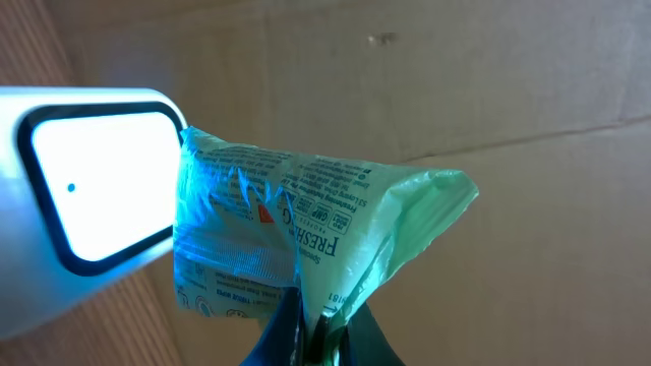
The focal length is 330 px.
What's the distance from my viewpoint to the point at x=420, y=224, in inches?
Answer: about 3.6 inches
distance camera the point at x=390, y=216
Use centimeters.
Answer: about 8.6 centimeters
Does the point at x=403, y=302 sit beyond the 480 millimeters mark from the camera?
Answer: no
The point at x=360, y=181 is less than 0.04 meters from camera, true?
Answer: no
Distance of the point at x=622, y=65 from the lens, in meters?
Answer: about 0.259 meters
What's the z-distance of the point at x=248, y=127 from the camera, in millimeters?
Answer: about 273 millimeters
